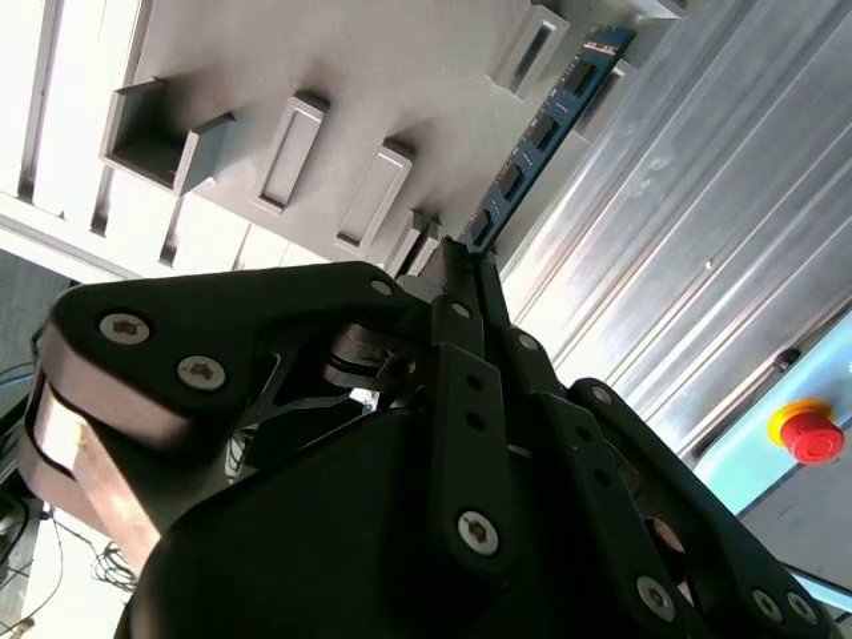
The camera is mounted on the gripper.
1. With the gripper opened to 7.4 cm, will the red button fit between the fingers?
yes
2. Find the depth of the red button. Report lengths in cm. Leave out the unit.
29.1
